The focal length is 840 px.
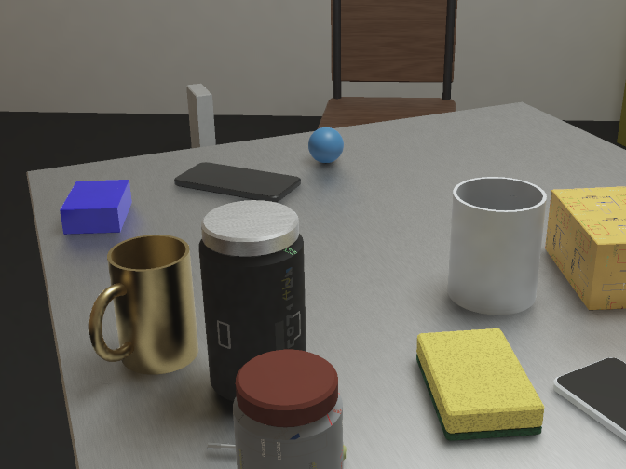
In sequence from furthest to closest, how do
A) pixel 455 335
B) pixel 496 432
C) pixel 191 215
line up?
pixel 191 215, pixel 455 335, pixel 496 432

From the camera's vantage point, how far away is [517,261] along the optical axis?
29.19 inches

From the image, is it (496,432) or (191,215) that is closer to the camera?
(496,432)

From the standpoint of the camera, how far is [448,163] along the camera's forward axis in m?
1.111

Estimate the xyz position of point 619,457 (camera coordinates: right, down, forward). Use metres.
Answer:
(0.212, 0.154, 0.589)

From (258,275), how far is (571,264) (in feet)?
1.160

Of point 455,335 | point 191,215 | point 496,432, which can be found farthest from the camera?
point 191,215

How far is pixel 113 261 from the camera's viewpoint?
679 millimetres

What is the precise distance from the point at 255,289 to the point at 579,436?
0.254 m

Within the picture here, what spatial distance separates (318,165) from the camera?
111.5cm

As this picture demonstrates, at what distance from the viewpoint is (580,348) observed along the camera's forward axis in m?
0.712

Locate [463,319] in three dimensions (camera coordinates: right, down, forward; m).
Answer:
(0.134, 0.076, 0.756)

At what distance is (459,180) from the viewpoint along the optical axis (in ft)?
3.460

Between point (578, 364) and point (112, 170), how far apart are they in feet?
2.193

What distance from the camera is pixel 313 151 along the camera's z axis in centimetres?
110.1

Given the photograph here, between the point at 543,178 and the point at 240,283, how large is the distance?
0.583 meters

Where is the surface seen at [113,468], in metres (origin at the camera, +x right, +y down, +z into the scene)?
(-0.139, 0.163, 0.584)

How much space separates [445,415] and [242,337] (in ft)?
0.510

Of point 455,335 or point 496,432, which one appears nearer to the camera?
point 496,432

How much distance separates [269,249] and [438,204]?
441 millimetres

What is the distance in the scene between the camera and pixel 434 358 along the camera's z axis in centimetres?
65.7

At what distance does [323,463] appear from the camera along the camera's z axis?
18.83 inches
